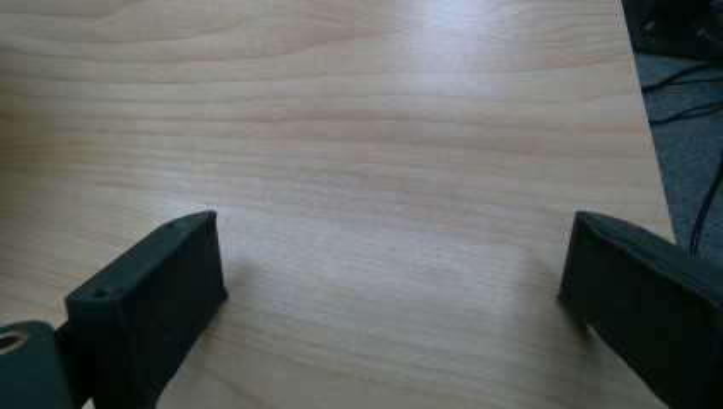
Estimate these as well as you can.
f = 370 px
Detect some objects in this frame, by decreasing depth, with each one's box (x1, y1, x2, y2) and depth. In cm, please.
1. black cable: [648, 101, 723, 126], 102.2 cm
2. black cable: [689, 153, 723, 254], 85.7 cm

